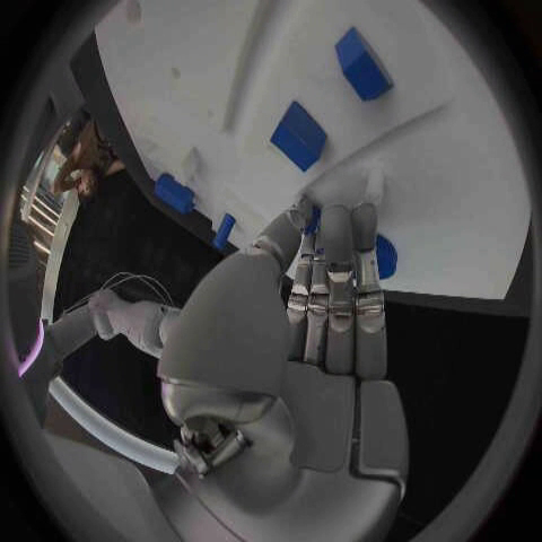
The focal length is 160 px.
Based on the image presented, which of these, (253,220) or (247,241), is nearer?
(253,220)

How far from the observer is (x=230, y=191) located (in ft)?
0.523

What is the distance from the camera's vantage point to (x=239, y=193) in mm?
158

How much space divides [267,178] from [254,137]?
3.4 centimetres

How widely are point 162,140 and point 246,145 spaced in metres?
0.091

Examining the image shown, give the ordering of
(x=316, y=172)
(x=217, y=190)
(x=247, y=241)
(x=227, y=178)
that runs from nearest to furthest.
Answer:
(x=316, y=172), (x=227, y=178), (x=217, y=190), (x=247, y=241)

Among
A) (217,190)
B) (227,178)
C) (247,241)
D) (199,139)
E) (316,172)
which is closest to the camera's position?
(316,172)

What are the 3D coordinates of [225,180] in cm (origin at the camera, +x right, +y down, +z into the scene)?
(-5.1, -7.9, 14.9)

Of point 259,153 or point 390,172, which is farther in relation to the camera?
point 259,153

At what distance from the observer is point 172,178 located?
0.627 feet

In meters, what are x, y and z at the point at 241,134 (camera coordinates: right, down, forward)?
(-0.022, -0.077, 0.090)

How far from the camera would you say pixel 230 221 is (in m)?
0.187

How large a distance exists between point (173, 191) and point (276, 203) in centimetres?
16.8

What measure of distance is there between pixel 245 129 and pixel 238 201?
8.3 cm

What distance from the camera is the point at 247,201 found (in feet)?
0.542

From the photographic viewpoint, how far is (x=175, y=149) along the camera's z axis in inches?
4.37

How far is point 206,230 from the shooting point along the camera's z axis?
42.3 centimetres

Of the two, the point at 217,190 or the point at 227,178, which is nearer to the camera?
the point at 227,178

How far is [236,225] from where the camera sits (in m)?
0.210

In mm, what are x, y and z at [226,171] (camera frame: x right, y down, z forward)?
(-46, -80, 135)

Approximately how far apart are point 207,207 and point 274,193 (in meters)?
0.162

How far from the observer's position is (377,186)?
68 mm

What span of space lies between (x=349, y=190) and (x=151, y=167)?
288 millimetres
